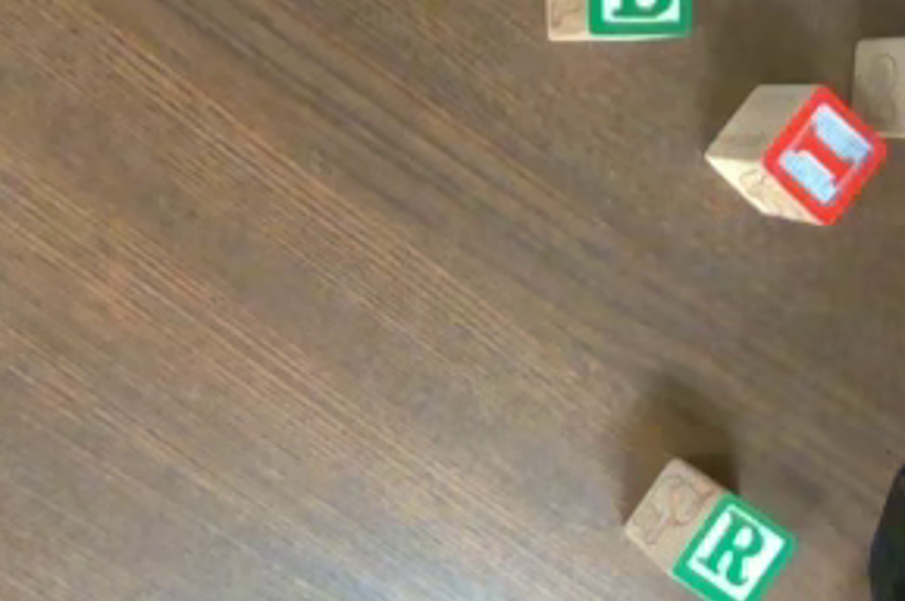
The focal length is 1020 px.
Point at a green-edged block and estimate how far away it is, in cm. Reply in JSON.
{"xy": [737, 552], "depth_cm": 29.9}
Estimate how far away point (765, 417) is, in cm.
33.0
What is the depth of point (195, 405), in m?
0.303
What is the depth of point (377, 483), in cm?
31.3
